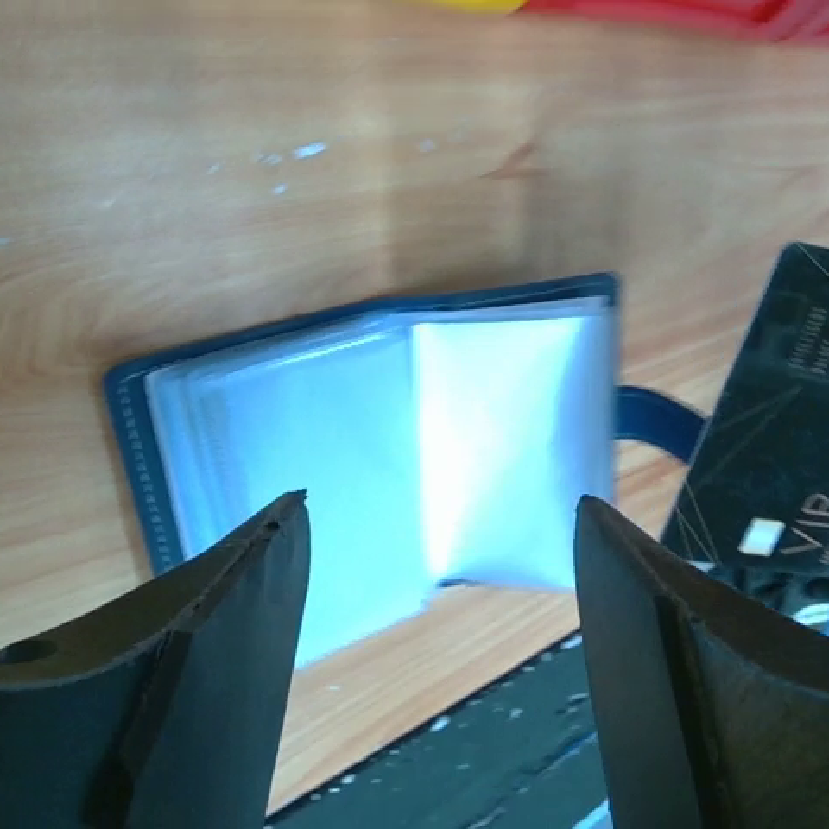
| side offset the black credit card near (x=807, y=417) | 8.8 centimeters to the right |
